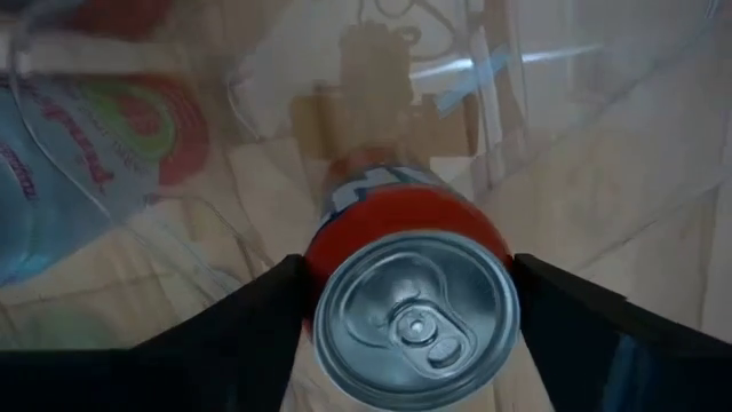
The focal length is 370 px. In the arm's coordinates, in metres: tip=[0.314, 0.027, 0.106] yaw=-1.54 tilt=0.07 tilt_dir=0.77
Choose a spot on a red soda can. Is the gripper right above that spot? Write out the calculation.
Red soda can: at (415, 318)
Where the gripper would land: (402, 273)
Error right in the picture ≈ 0.003 m
Error up in the picture ≈ -0.005 m
Picture right, in the arm's axes = (cos(yaw), sin(yaw)) = (cos(-1.54), sin(-1.54)) = (0.031, -1.000)
Picture up, in the arm's axes = (-sin(yaw), cos(yaw)) = (1.000, 0.031)
Move = error right · picture right + error up · picture up = 0.003 · (0.031, -1.000) + (-0.005) · (1.000, 0.031) = (-0.005, -0.003) m
Target = tip + move = (0.314, 0.027) + (-0.005, -0.003) = (0.309, 0.024) m
Length of the move = √((-0.005)² + (-0.003)²) = 0.006 m
Lined up (within 0.02 m)? 0.006 < 0.02, so yes
